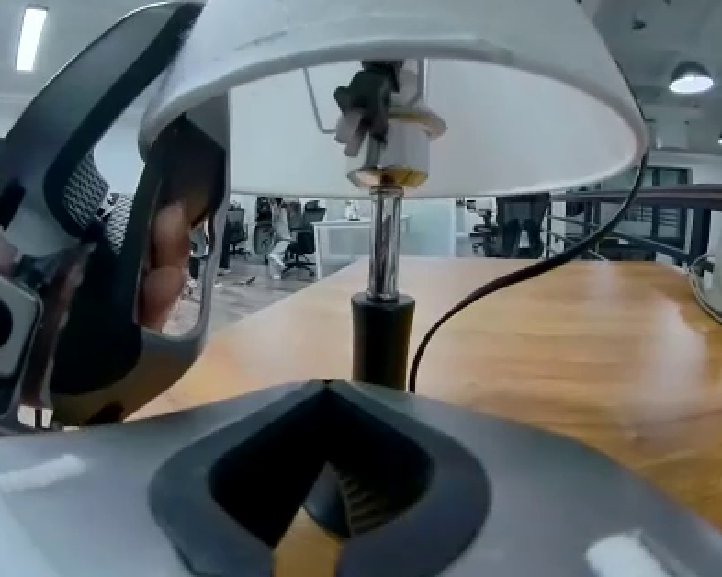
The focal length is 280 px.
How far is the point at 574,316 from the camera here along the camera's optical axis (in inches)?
16.91

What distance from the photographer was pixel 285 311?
523 mm

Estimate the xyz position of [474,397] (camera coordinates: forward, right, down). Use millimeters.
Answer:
(283, 120, 116)

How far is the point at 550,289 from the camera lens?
22.48 inches

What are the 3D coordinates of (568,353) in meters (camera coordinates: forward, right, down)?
(0.332, 0.275, 0.094)

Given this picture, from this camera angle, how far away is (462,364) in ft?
1.122

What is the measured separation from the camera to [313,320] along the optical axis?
48.8 centimetres

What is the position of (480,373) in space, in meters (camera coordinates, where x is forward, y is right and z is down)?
(0.320, 0.141, 0.103)

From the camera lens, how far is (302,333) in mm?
441

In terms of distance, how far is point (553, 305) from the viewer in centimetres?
48.5

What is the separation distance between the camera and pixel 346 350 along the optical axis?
1.301ft

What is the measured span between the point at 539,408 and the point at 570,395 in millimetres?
44

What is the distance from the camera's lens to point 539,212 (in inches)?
100.89
